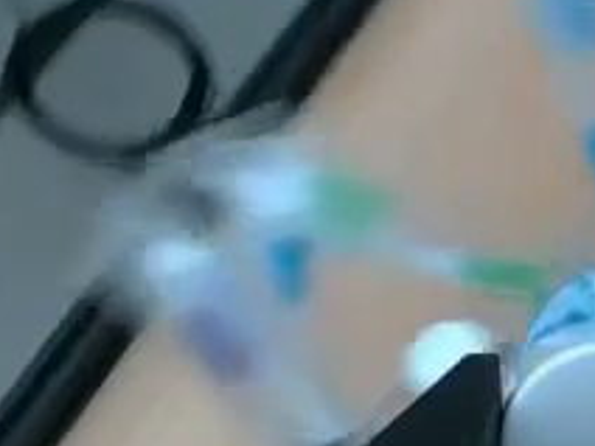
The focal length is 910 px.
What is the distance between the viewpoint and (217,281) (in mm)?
184

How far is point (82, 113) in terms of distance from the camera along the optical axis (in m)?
1.68

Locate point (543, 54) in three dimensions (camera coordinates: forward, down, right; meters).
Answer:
(0.390, -0.075, 0.108)

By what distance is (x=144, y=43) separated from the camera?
1708 mm

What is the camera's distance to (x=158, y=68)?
1.67m

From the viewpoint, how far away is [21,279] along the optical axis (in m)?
1.56

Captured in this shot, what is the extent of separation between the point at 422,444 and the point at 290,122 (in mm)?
347

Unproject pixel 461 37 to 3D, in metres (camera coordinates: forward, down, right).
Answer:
(0.411, -0.085, 0.075)

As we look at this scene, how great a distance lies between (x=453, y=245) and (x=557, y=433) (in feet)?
0.91

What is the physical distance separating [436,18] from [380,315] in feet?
0.49

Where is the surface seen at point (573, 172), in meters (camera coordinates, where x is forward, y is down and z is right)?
(0.357, -0.021, 0.112)

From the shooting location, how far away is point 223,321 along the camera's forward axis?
18.8 centimetres

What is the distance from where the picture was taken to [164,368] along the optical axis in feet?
1.25

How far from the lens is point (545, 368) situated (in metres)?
0.09

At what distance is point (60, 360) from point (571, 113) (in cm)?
22.5

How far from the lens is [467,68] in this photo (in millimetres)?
401

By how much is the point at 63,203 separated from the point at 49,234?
0.190 feet
